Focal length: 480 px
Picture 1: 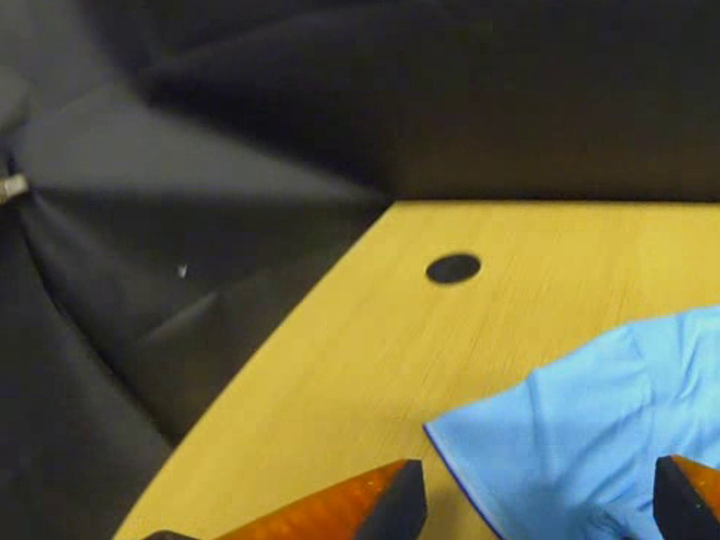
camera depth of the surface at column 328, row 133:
51.0 centimetres
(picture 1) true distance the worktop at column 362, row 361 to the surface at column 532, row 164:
27.4 centimetres
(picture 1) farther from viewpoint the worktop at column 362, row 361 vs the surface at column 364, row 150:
the surface at column 364, row 150
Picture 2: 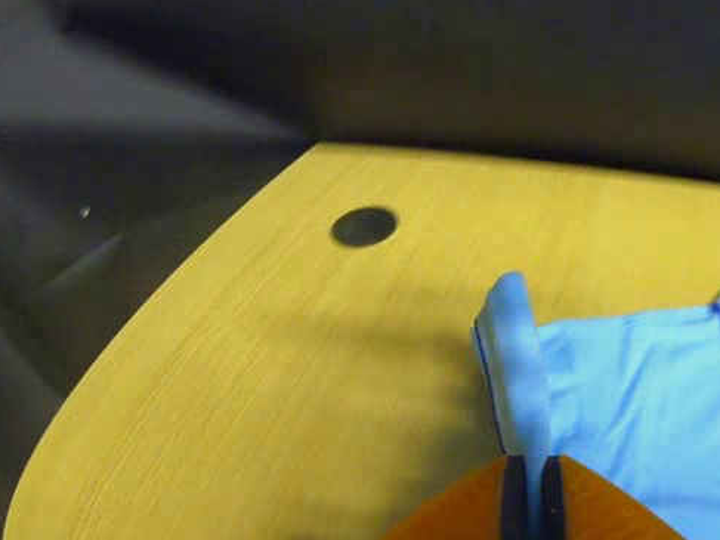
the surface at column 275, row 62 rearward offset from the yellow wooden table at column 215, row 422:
12.9 centimetres
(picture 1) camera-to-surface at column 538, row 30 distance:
31.6 centimetres
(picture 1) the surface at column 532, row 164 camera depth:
44.2 centimetres
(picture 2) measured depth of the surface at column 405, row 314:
29.8 centimetres
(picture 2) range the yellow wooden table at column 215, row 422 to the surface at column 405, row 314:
14.3 centimetres
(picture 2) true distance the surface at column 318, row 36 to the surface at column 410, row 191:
17.2 centimetres
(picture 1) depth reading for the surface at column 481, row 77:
37.9 centimetres
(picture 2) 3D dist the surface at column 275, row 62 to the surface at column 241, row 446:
34.5 centimetres
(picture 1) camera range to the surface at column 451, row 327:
37.9 centimetres
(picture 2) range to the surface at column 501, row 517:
9.5 centimetres
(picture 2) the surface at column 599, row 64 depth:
27.1 centimetres
